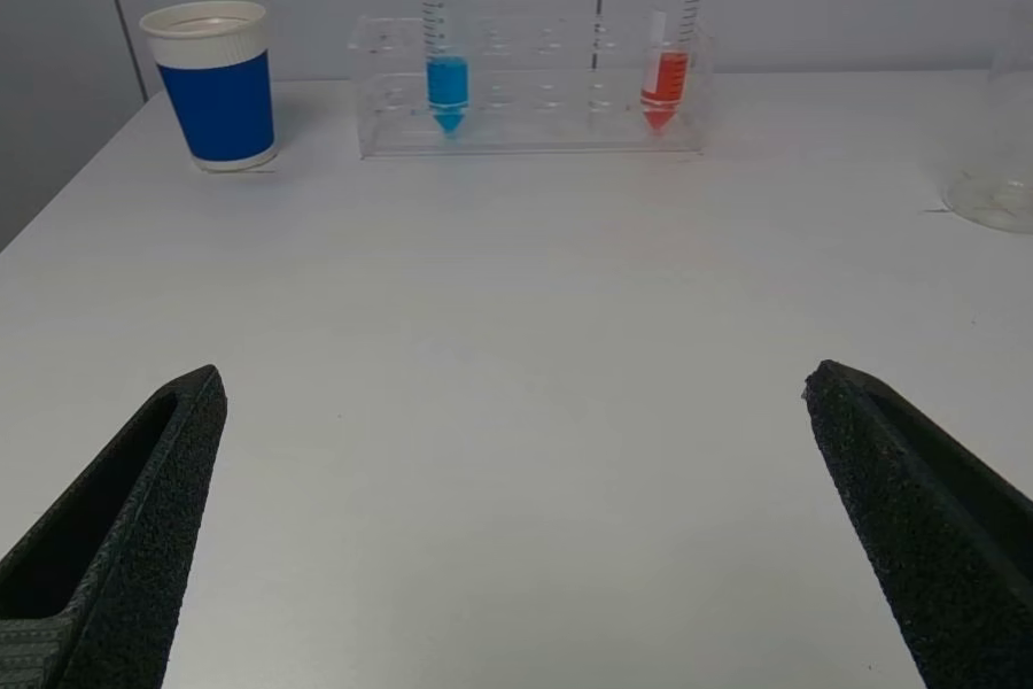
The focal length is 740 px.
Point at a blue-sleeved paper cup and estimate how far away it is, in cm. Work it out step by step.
Location: (206, 36)
Edges: (167, 89), (269, 82)
Span in pixels = √((269 - 167)² + (89 - 82)²) = 102 px
True span ≈ 6.4 cm
Distance from the camera = focal length · true span / span in pixels = 740 · 6.4 / 102 = 46.4 cm
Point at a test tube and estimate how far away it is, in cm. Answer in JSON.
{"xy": [660, 110], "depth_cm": 51.3}
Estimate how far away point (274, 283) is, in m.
0.397
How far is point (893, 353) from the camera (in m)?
0.338
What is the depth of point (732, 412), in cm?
31.1
